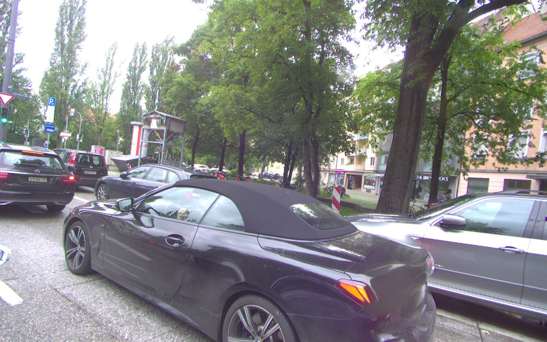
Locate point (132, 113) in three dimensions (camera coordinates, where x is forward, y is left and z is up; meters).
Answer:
(61.53, 31.03, 13.72)

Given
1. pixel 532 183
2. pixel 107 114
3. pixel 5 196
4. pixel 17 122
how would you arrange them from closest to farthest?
pixel 5 196 → pixel 532 183 → pixel 17 122 → pixel 107 114

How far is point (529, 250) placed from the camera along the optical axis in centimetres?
335

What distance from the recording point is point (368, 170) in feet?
150

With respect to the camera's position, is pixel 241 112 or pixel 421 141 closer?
pixel 421 141

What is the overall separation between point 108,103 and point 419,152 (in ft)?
203

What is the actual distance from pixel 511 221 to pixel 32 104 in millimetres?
64938

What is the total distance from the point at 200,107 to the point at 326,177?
45.5 meters

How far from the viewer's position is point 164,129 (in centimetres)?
1841

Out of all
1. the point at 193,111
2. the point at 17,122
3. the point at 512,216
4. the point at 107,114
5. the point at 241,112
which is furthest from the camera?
the point at 107,114

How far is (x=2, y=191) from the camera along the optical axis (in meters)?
5.31

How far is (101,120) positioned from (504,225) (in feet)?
219

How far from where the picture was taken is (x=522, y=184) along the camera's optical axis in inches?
1108

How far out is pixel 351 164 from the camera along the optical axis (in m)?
50.9

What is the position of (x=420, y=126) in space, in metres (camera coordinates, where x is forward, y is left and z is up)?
(9.52, -4.94, 1.69)

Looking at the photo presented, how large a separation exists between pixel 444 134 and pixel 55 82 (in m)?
58.9

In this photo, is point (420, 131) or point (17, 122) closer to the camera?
point (420, 131)

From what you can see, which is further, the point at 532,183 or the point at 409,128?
the point at 532,183

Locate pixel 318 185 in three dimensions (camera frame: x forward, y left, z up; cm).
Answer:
(1473, -230, -36)

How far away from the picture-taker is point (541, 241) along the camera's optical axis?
3.38 meters

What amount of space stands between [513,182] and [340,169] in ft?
91.9

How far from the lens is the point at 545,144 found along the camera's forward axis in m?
23.5

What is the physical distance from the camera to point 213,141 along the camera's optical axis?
1223 inches
